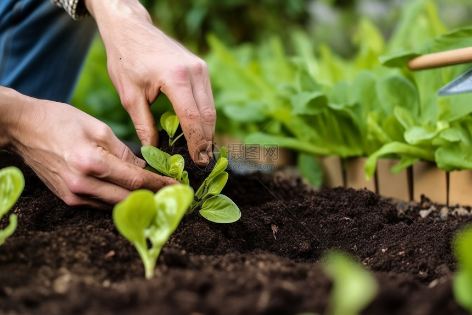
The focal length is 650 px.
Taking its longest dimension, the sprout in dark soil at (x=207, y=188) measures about 4 inches.
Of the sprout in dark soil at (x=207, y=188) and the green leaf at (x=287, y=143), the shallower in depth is the sprout in dark soil.
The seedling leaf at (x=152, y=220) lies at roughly 19 inches from the camera.
